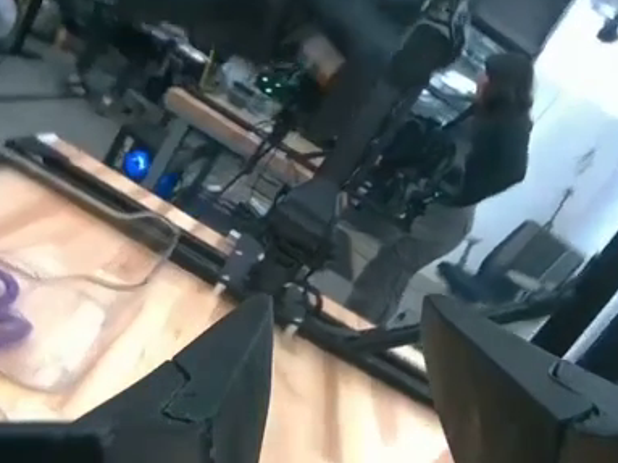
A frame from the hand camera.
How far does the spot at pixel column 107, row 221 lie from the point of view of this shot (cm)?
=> 66.4 centimetres
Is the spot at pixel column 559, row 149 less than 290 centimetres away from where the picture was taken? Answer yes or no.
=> No
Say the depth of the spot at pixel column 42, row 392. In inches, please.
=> 14.7 inches
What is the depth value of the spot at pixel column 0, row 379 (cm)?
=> 36.0 centimetres
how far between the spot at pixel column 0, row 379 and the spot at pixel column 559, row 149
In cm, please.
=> 450.8 centimetres
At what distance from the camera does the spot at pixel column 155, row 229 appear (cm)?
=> 69.7 centimetres
